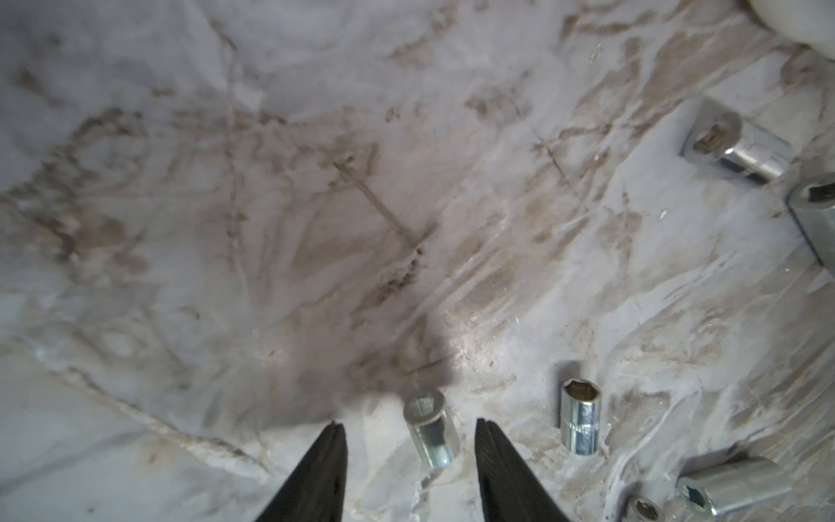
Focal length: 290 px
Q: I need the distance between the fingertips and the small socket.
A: 0.007 metres
